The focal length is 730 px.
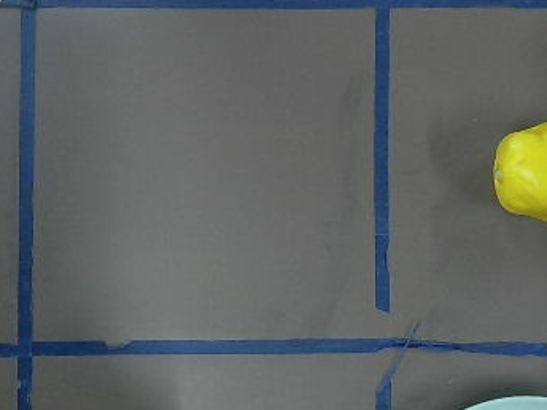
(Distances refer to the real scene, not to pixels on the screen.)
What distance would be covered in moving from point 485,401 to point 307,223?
0.169m

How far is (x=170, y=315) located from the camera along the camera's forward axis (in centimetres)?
50.2

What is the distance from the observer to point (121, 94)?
20.13 inches

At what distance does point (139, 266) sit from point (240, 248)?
0.231 feet

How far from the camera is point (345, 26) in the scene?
0.509 m

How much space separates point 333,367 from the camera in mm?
496

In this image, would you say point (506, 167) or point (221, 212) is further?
point (221, 212)

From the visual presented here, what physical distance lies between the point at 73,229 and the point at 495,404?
307 mm

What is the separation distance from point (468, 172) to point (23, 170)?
11.98 inches

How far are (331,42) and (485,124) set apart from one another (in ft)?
0.394

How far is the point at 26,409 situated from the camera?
502mm

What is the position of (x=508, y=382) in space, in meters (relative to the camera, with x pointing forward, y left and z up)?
(0.492, -0.161, -0.122)

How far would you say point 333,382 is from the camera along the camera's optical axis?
49.6 cm

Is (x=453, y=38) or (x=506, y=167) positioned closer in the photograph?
(x=506, y=167)

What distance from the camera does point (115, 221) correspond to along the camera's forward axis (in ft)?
1.663

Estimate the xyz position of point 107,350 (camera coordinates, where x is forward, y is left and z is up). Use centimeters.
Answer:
(50.2, 11.3, -9.9)

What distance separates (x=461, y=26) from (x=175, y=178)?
22.3 cm

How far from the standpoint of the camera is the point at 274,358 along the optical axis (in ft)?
1.634

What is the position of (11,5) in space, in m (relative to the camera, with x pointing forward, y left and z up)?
(0.517, 0.178, 0.136)

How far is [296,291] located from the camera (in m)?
0.500

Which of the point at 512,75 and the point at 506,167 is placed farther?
the point at 512,75
